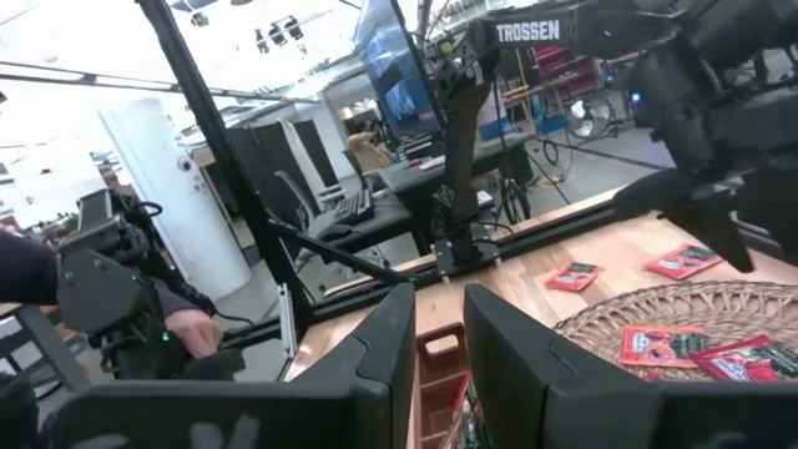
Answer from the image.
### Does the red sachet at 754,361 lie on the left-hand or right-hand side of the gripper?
right

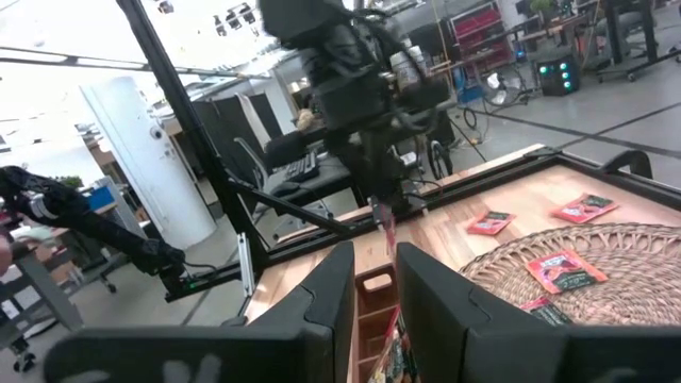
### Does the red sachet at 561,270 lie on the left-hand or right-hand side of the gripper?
right

